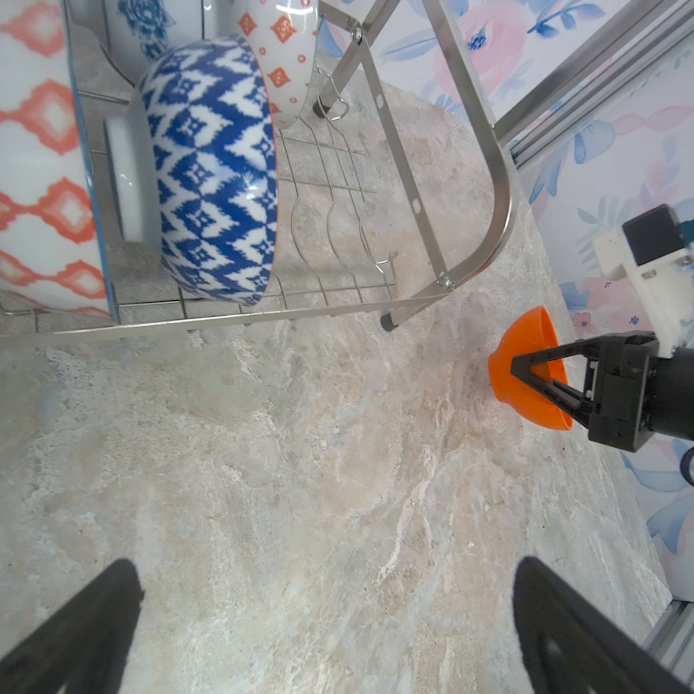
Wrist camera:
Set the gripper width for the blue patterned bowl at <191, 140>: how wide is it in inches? 2.6 in
